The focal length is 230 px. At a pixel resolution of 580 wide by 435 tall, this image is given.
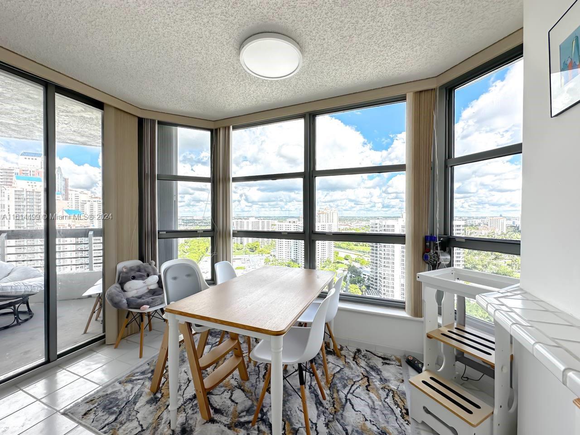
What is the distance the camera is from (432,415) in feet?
4.87

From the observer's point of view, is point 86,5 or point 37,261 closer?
point 86,5

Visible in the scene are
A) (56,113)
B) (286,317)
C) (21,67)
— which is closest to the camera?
(286,317)

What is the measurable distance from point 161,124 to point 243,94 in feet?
4.42

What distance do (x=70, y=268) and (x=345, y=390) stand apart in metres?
2.84

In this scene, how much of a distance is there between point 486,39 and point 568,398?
2.23 meters

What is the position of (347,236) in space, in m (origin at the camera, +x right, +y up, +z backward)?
(0.68, -0.22, -2.72)

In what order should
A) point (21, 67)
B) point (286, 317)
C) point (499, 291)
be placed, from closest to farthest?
point (499, 291)
point (286, 317)
point (21, 67)

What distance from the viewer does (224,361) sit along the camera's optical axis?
86.4 inches

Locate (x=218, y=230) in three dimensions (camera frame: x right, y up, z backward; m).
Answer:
(-1.02, -0.19, -3.31)

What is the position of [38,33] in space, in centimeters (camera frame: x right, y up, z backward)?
(-180, 132, -166)

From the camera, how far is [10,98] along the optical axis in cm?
195

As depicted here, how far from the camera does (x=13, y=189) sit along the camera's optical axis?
6.45 ft

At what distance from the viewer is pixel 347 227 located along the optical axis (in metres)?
2.73

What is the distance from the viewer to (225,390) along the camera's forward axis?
1831 mm

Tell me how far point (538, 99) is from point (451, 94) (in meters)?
1.50

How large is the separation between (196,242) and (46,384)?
6.13 ft

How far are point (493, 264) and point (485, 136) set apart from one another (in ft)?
3.46

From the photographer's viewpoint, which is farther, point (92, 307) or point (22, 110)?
point (92, 307)

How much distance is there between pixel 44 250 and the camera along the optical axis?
215cm

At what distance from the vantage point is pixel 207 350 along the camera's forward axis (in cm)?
239

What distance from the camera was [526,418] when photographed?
3.46ft

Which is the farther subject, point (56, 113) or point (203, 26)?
point (56, 113)
